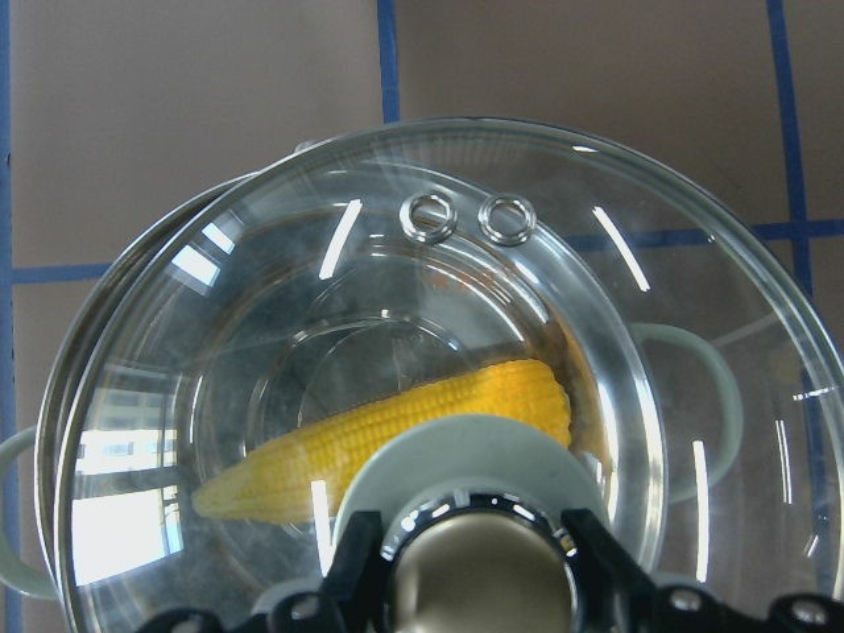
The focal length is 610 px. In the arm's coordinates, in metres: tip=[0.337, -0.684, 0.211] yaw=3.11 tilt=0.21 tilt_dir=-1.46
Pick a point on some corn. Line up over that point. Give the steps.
Corn: at (265, 487)
Where the gripper would land: (471, 541)
Gap right in the picture ≈ -0.073 m
Gap up in the picture ≈ 0.005 m
Picture right, in the arm's axes = (cos(yaw), sin(yaw)) = (cos(3.11), sin(3.11)) = (-1.000, 0.032)
Picture up, in the arm's axes = (-sin(yaw), cos(yaw)) = (-0.032, -1.000)
Move = gap right × picture right + gap up × picture up = -0.073 × (-1.000, 0.032) + 0.005 × (-0.032, -1.000) = (0.073, -0.007) m
Target = tip + move = (0.337, -0.684) + (0.073, -0.007) = (0.410, -0.691) m
Distance to move = √(0.073² + (-0.007)²) = 0.073 m
Lined up before moving (within 0.02 m)? 0.073 ≥ 0.02, so no
